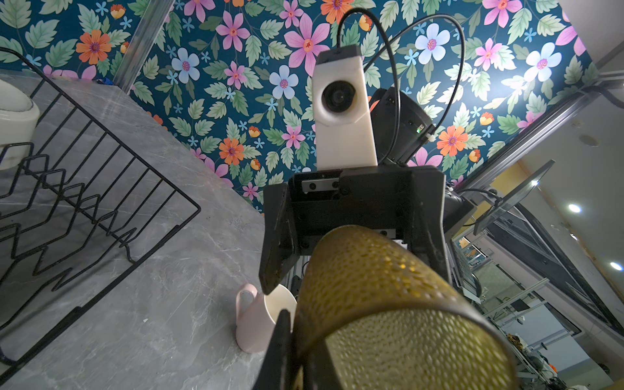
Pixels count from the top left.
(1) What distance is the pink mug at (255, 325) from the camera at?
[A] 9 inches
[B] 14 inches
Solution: B
